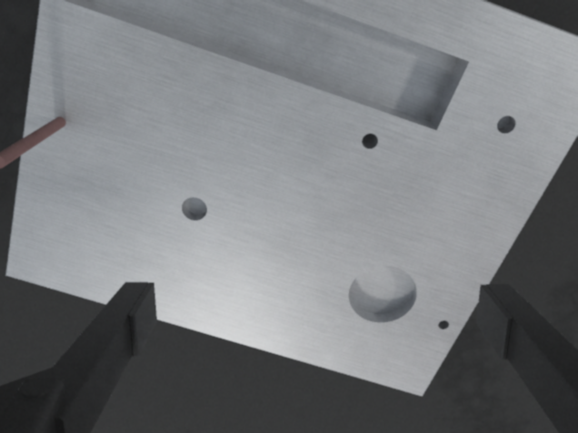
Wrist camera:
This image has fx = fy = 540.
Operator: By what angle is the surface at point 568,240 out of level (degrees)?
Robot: 0
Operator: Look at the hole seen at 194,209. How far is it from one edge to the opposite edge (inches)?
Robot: 0.4
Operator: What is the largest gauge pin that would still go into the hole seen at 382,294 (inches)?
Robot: 1.2
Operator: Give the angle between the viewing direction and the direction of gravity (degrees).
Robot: 25
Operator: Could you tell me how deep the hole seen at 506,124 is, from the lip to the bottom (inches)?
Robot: 0.3
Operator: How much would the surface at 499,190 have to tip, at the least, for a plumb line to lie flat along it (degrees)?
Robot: 90
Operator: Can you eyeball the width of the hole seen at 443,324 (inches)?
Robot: 0.2
